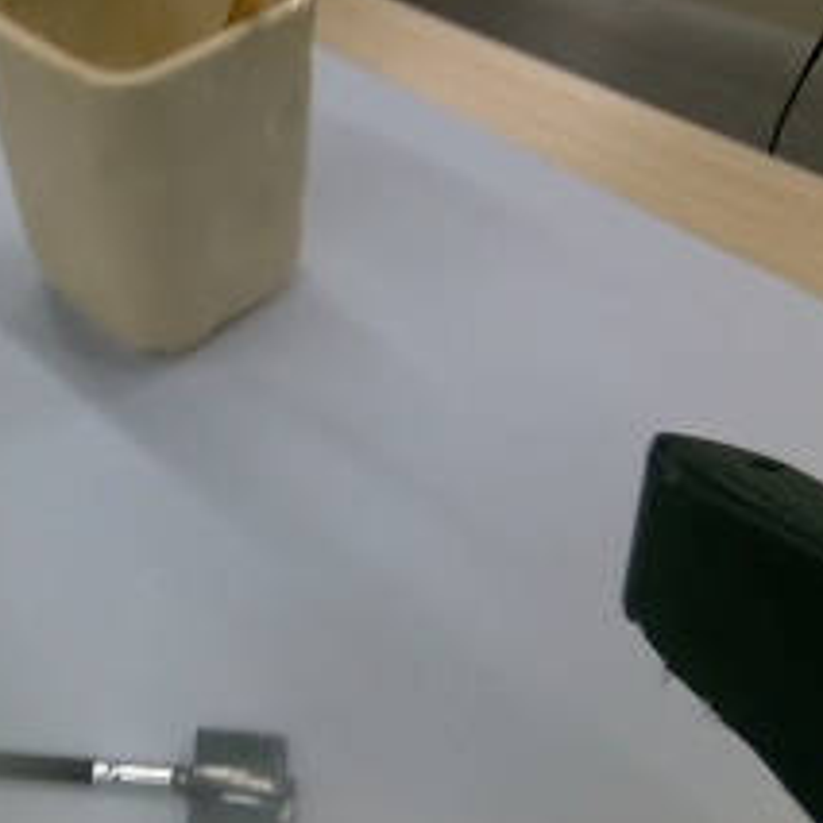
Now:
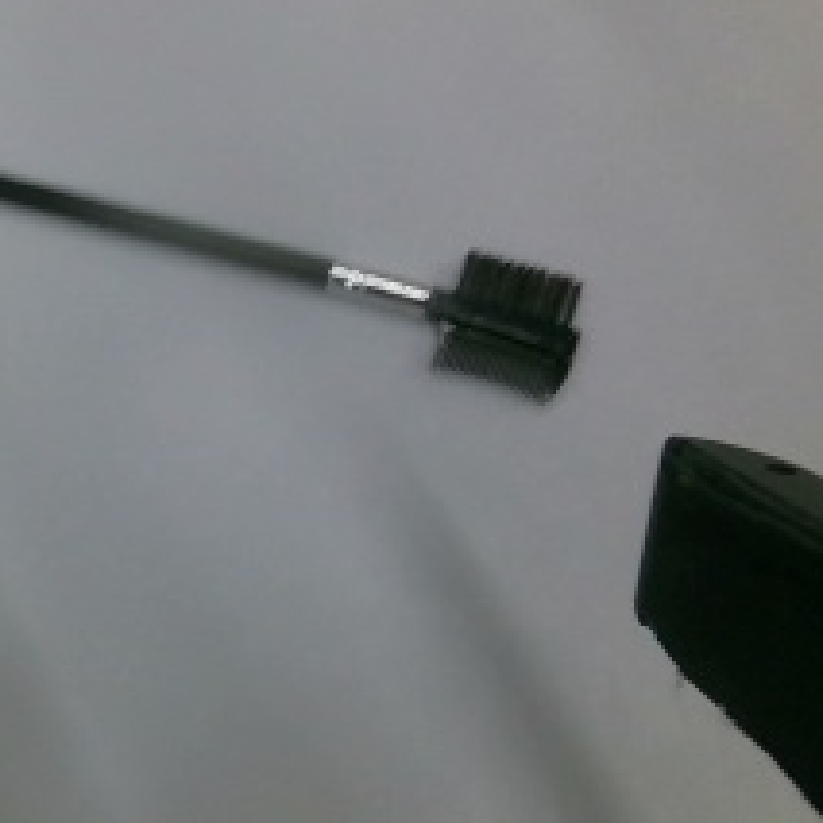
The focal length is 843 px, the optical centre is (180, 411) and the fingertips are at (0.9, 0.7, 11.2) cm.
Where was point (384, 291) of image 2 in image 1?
[138, 781]
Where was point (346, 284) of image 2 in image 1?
[107, 779]
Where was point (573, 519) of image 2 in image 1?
out of view
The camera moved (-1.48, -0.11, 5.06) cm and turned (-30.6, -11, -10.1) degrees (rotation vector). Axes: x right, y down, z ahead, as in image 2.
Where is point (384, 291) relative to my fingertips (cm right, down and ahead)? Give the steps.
Match in image 1: (138, 781)
Lens distortion: small
With the camera's turn undone = (138, 781) rotated by (30.6, 11, 10.1) degrees = (280, 313)
Parallax in x = 280 - 384 = -104 px
Pixels from centre = 280 - 180 = 100 px
Depth = (focal length × move right - pixels from centre × move ahead) / parallax = (843 × (-1.48) - 100 × 5.06) / (-104) = (-1247.64 - 506) / (-104) = -1753.64 / (-104) = 16.9 cm
Right of the camera = (x - centre x) × depth / focal length = (384 - 180) × 16.9 / 843 = 4.1 cm
Down from the camera = (y - centre y) × depth / focal length = (291 - 411) × 16.9 / 843 = -2.4 cm
Offset = (right, down, depth) - fingertips = (4.1, -2.4, 16.9) - (0.9, 0.7, 11.2) = (3.2, -3.1, 5.7) cm
Between the fingers? no
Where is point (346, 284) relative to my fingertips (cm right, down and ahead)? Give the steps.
Match in image 1: (107, 779)
Lens distortion: small
With the camera's turn undone = (107, 779) rotated by (30.6, 11, 10.1) degrees = (252, 305)
Parallax in x = 252 - 346 = -94 px
Pixels from centre = 252 - 180 = 72 px
Depth = (focal length × move right - pixels from centre × move ahead) / parallax = (843 × (-1.48) - 72 × 5.06) / (-94) = (-1247.64 - 364.32) / (-94) = -1611.96 / (-94) = 17.1 cm
Right of the camera = (x - centre x) × depth / focal length = (346 - 180) × 17.1 / 843 = 3.4 cm
Down from the camera = (y - centre y) × depth / focal length = (284 - 411) × 17.1 / 843 = -2.6 cm
Offset = (right, down, depth) - fingertips = (3.4, -2.6, 17.1) - (0.9, 0.7, 11.2) = (2.5, -3.3, 5.9) cm
Between the fingers? no
